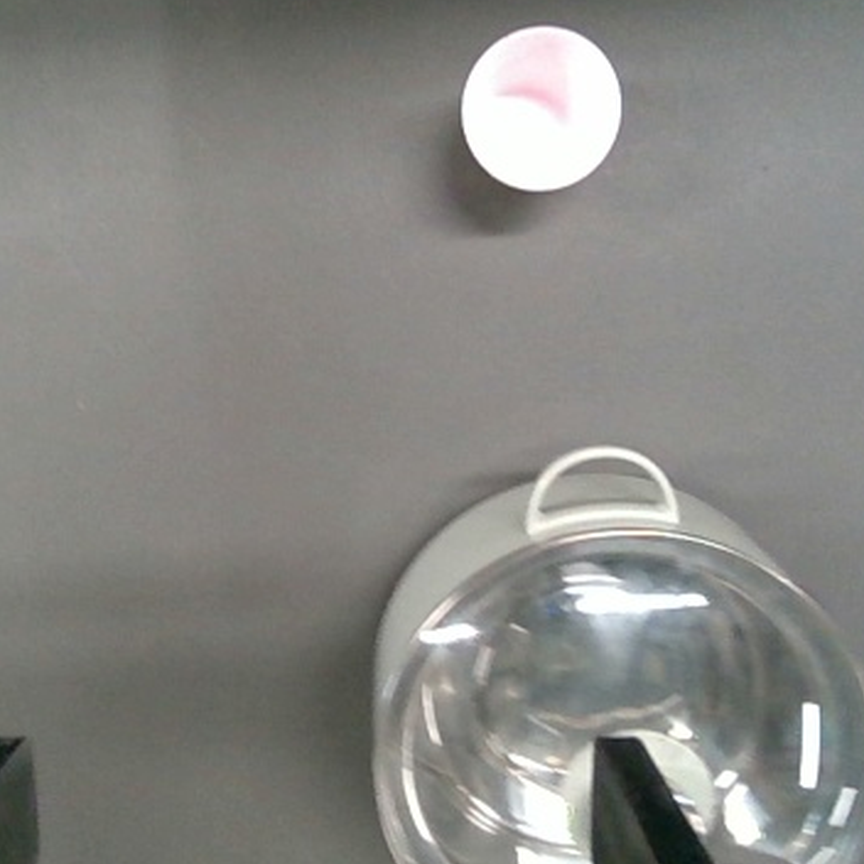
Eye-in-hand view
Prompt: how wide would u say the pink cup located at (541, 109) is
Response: about 3.2 inches

